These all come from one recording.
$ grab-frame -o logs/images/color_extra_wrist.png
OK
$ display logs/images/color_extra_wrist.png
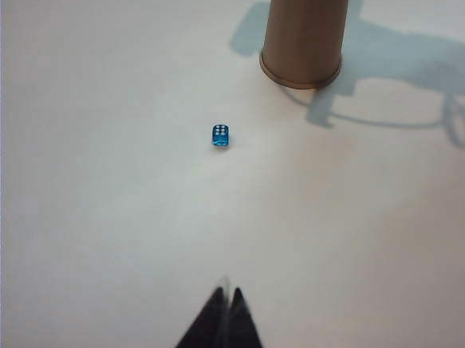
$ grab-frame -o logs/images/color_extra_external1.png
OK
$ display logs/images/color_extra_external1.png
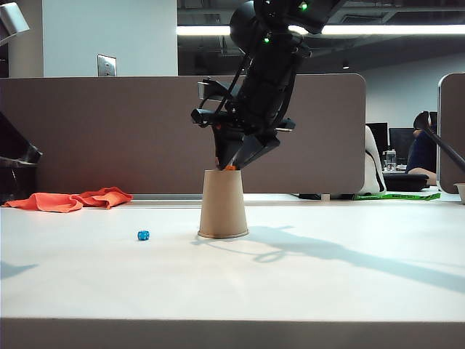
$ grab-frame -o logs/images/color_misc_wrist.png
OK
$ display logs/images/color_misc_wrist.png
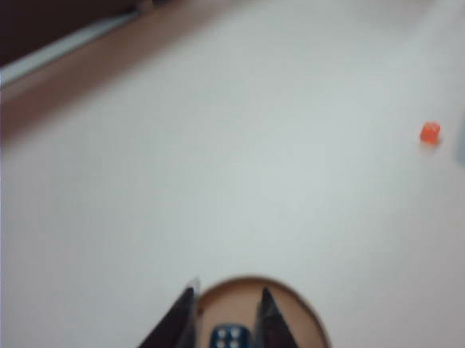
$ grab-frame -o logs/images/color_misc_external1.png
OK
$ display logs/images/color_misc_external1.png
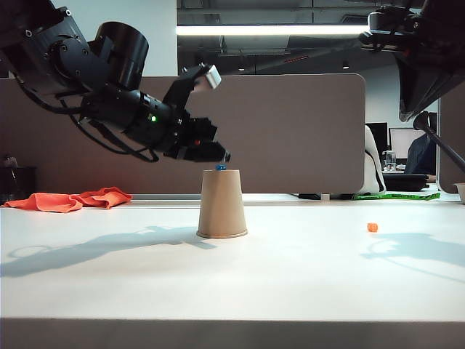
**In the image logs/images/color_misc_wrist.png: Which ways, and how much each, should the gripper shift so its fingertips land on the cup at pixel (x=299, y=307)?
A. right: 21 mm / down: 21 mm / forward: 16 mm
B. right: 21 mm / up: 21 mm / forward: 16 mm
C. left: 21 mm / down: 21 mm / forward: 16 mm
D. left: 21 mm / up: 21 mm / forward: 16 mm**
A

